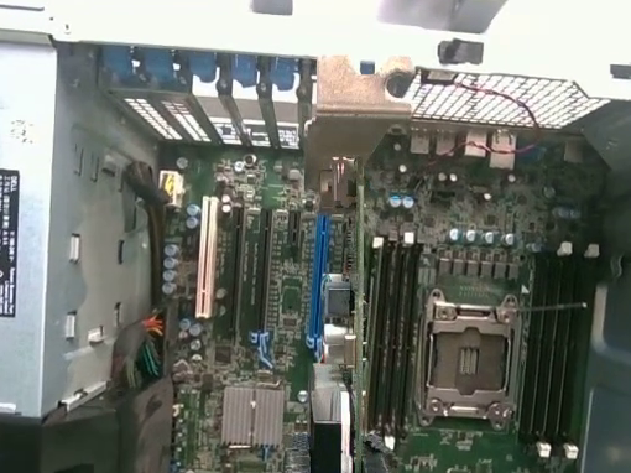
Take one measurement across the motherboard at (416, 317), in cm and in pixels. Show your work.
Physical size ~ 31.2 cm
Edges: (167, 304), (588, 327)
Apparent size = sqrt((588 - 167)**2 + (327 - 304)**2) = 422 px
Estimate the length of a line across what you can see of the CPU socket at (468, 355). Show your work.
Physical size ~ 8.3 cm
Edges: (464, 418), (472, 307)
Apparent size = sqrt((472 - 464)**2 + (418 - 307)**2) = 111 px
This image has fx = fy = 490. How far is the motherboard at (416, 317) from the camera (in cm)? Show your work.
Distance from the camera = focal length * physical size / apparent size = 490 * 31.2 / 422 = 36.2 cm
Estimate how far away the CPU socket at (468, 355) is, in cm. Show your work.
Distance from the camera = focal length * physical size / apparent size = 490 * 8.3 / 111 = 36.6 cm
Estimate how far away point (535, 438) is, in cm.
36.2
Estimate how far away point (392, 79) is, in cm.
11.6
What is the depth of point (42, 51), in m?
0.208
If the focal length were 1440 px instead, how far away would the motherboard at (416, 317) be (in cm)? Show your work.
Distance from the camera = focal length * physical size / apparent size = 1440 * 31.2 / 422 = 106.5 cm
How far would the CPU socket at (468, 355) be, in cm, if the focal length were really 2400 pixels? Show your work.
Distance from the camera = focal length * physical size / apparent size = 2400 * 8.3 / 111 = 179.5 cm
